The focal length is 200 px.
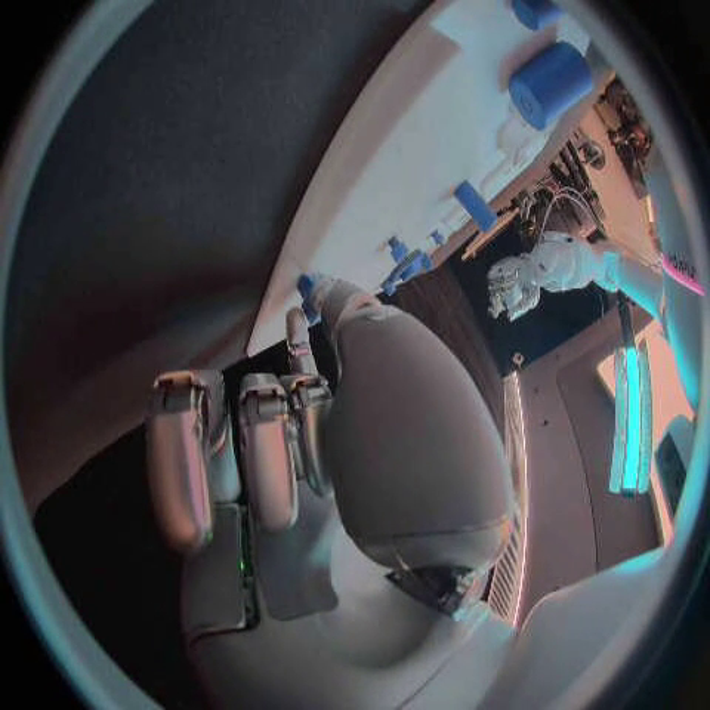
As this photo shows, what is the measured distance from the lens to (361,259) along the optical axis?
0.141 meters

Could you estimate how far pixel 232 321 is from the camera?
0.121m

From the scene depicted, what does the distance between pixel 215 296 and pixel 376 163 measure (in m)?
0.093

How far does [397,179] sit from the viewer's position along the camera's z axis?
80mm

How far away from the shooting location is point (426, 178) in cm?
9.2

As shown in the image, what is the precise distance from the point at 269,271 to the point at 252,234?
32 mm

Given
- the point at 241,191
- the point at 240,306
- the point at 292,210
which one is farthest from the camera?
the point at 240,306

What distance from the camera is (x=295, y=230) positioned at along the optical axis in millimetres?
90

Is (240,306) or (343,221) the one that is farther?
(240,306)

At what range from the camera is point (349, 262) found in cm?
13.2

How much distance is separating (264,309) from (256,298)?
0.039 feet

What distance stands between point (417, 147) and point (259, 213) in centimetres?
7.2

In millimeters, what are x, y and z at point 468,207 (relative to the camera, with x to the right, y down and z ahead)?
(97, -96, 129)

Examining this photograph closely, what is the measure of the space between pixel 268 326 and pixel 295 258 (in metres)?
0.071

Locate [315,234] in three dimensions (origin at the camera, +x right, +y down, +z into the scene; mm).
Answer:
(-16, -46, 88)

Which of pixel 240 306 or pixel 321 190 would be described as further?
pixel 240 306

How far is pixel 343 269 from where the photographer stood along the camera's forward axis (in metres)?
0.135

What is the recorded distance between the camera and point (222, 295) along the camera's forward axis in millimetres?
93

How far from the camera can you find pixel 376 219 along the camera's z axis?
103 mm

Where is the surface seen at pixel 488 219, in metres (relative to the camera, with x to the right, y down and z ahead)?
(0.110, -0.086, 0.121)

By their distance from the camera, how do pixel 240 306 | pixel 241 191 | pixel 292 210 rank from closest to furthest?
pixel 241 191 < pixel 292 210 < pixel 240 306

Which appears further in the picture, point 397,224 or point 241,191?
point 397,224

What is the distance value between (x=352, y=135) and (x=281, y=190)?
0.033 meters
